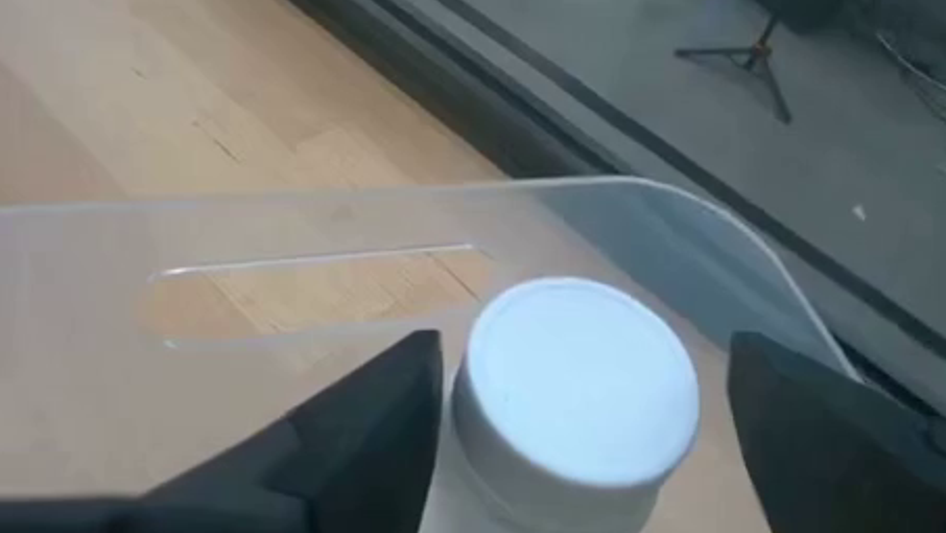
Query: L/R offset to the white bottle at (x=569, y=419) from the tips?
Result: Left: 0.5 cm
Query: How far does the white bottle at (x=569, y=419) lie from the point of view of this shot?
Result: About 9.2 cm
